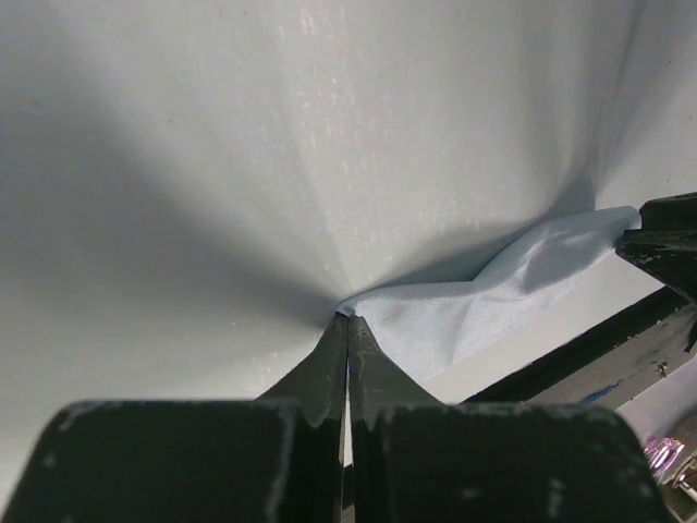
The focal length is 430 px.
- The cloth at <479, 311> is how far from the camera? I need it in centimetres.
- 18.4 cm.
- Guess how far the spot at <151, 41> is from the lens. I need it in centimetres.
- 8.2 cm.
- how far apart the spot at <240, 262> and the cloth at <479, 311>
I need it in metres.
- 0.110 m.
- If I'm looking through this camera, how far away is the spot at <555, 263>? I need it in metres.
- 0.177 m.
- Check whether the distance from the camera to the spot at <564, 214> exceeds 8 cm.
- Yes.
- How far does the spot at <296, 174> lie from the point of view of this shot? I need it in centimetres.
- 11.3 cm.
